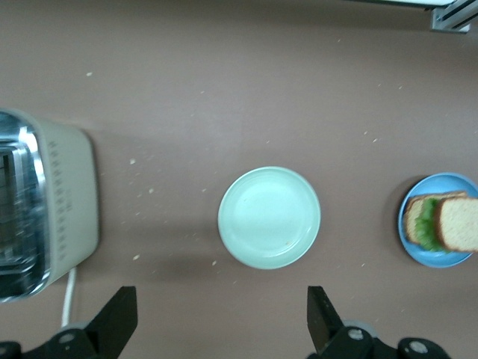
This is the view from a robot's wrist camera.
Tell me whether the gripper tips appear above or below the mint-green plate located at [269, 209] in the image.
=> below
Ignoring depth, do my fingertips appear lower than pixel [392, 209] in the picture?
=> yes
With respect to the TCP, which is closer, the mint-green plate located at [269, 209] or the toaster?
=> the toaster
